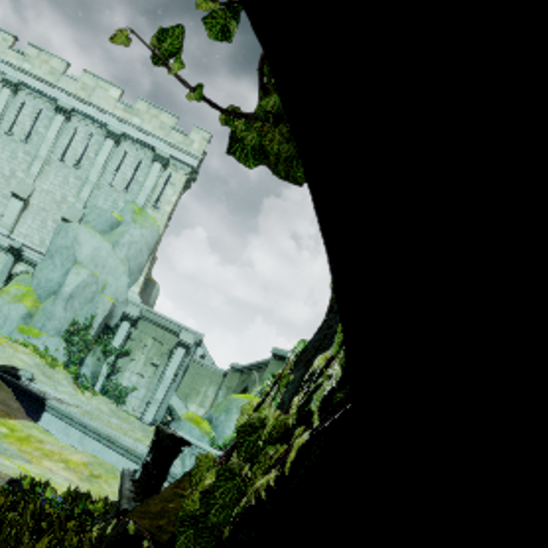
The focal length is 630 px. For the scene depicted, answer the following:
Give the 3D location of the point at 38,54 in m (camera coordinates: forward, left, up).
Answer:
(38.03, 13.87, 12.56)

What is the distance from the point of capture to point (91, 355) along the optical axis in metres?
33.7

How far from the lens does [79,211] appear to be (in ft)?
120

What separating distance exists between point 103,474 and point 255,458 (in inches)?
487

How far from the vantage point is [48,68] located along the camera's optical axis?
125ft

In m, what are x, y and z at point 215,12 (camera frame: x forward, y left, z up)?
(3.42, 0.32, 1.24)

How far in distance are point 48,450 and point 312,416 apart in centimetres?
1326

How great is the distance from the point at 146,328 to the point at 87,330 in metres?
3.93

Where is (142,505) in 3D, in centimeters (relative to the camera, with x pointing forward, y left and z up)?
(575, 125, -224)

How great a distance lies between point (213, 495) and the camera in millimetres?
3031

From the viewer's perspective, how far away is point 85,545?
4.85 meters

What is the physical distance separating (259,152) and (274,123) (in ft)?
0.55

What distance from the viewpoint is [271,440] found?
10.4ft

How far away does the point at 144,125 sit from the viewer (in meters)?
38.7

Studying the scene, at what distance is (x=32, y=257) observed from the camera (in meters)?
35.3

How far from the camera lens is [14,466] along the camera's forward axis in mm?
11608

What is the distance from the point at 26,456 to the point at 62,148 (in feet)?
90.7
